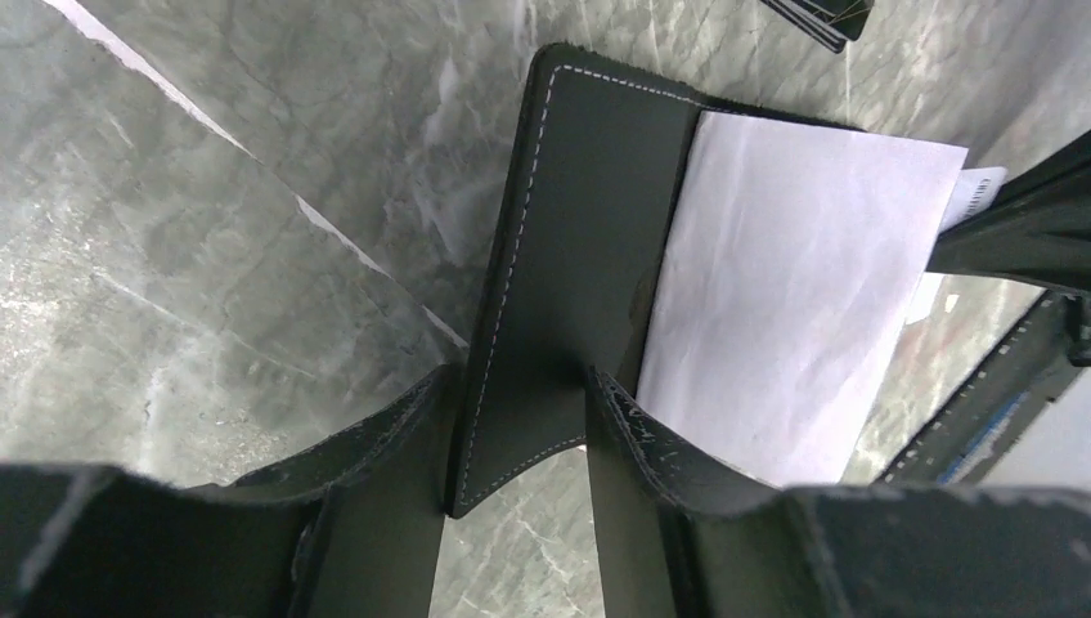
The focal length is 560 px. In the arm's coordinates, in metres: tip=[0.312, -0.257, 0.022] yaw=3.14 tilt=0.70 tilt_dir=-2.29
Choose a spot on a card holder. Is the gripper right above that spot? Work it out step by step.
Card holder: at (607, 116)
Where the gripper would land: (521, 377)
Offset right in the picture ≈ 0.025 m
Offset up in the picture ≈ 0.066 m
Picture right, in the arm's axes = (cos(yaw), sin(yaw)) = (cos(3.14), sin(3.14)) = (-1.000, 0.002)
Picture up, in the arm's axes = (-sin(yaw), cos(yaw)) = (-0.002, -1.000)
Move = offset right · picture right + offset up · picture up = 0.025 · (-1.000, 0.002) + 0.066 · (-0.002, -1.000) = (-0.025, -0.066) m
Target = tip + move = (0.312, -0.257) + (-0.025, -0.066) = (0.287, -0.323) m
Distance to move = √((-0.025)² + (-0.066)²) = 0.071 m
Lined up (within 0.02 m)? 0.071 ≥ 0.02, so no
